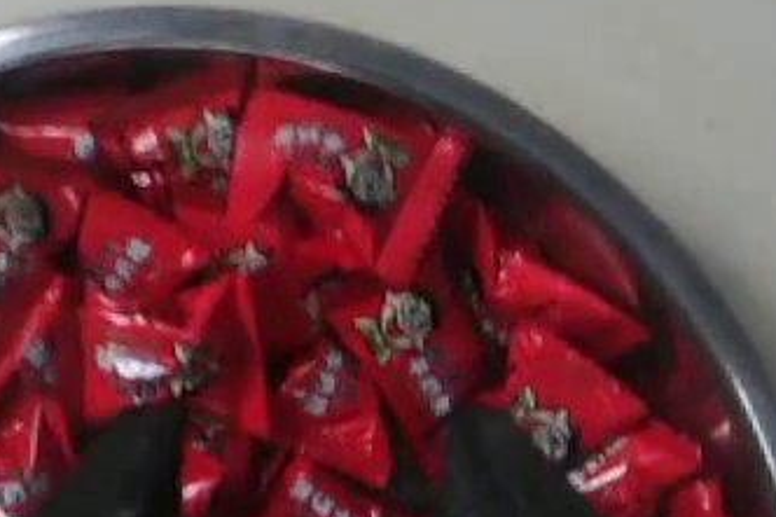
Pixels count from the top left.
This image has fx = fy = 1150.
Input: If we want the gripper farther from the red candy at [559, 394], do we nudge it right or left?
Output: left
Input: is the bowl at [704, 380] farther than 10 in from the gripper fingertips, measured straight-line?
Output: no
